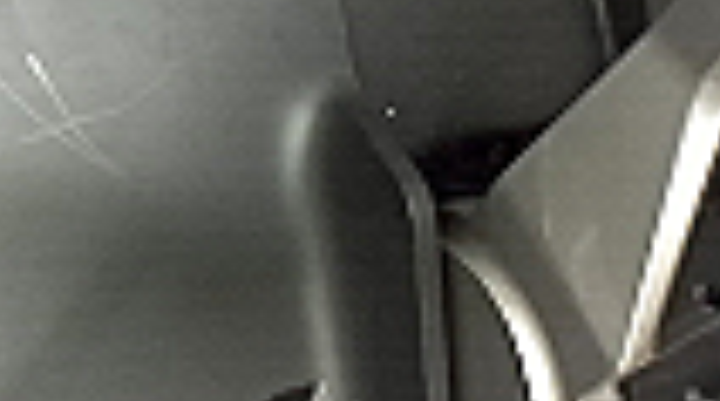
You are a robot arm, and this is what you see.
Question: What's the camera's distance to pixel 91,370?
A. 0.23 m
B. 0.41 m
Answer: A.

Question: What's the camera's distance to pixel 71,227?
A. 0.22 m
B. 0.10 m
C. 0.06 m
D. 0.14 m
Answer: A.

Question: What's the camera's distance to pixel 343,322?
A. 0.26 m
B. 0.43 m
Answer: A.

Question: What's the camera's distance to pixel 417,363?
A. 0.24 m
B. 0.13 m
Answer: A.

